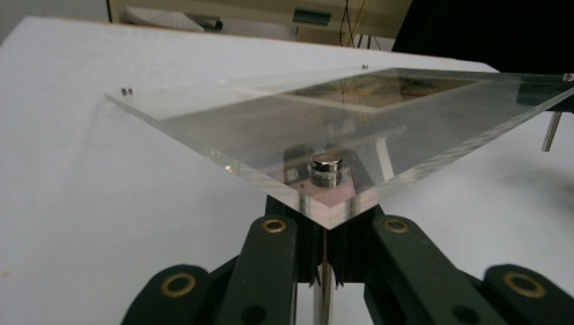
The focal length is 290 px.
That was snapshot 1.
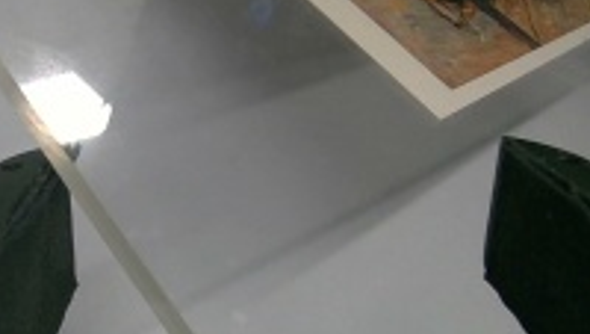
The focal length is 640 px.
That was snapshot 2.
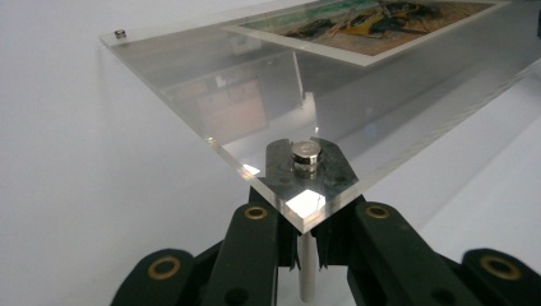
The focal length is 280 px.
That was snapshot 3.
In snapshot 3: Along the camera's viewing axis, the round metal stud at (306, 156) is 8.3 centimeters out.
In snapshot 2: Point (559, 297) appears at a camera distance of 9.2 centimeters.
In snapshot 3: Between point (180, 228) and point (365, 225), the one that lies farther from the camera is point (180, 228).
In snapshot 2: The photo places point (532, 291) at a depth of 9.8 centimeters.
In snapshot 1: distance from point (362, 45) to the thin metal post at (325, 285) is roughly 203.3 centimeters
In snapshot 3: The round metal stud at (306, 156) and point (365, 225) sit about 2.6 centimeters from each other.
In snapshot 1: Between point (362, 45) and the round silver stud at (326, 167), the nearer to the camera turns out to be the round silver stud at (326, 167).
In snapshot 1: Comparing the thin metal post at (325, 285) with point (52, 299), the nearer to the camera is the thin metal post at (325, 285).
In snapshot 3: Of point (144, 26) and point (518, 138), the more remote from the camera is point (144, 26).
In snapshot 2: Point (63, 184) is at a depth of 8.7 centimeters.
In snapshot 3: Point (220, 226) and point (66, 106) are 13.7 centimeters apart.
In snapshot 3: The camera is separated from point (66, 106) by 18.2 centimeters.
